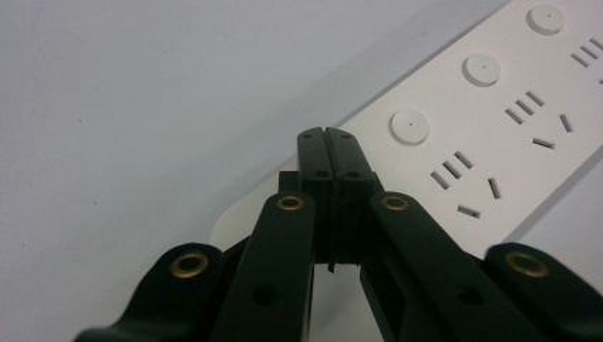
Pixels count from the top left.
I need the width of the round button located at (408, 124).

0.6 inches

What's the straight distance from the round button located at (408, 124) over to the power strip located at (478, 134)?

1.1 inches

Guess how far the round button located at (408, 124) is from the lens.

4.6 inches

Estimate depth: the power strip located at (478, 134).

4.6 inches

